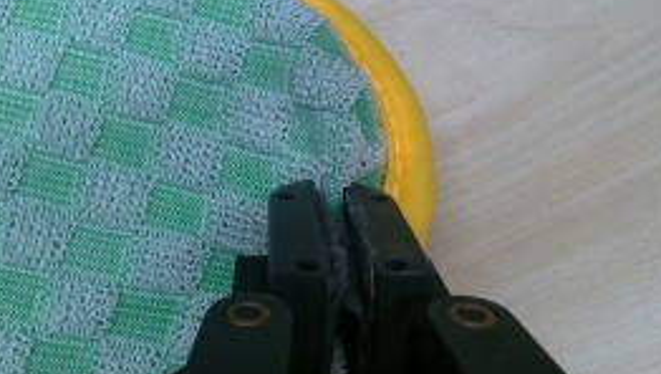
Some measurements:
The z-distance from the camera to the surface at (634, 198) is 5.1 in.
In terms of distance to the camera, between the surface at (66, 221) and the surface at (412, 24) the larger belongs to the surface at (412, 24).
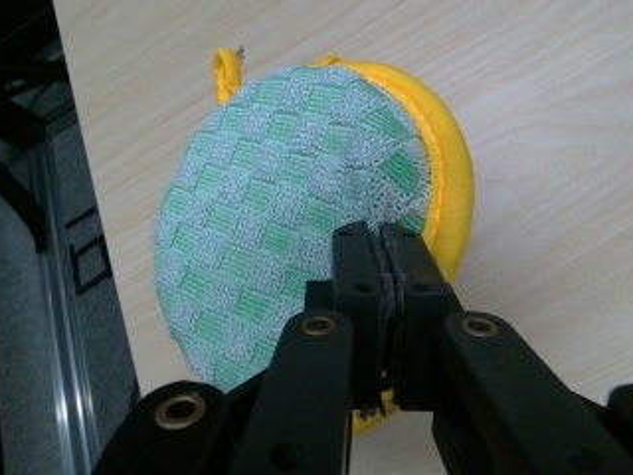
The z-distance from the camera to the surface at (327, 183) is 4.9 in.
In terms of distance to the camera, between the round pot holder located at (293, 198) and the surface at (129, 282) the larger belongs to the surface at (129, 282).
